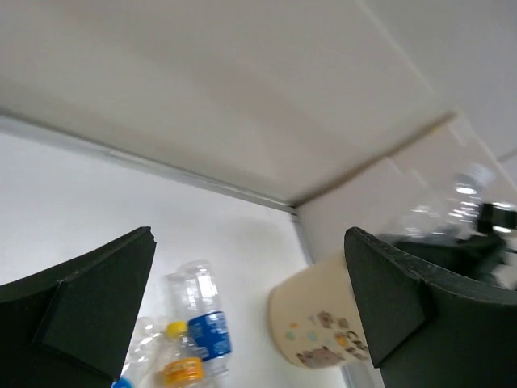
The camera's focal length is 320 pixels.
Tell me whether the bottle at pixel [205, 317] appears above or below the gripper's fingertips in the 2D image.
below
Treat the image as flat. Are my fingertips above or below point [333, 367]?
above
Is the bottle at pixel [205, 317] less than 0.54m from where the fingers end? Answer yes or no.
yes
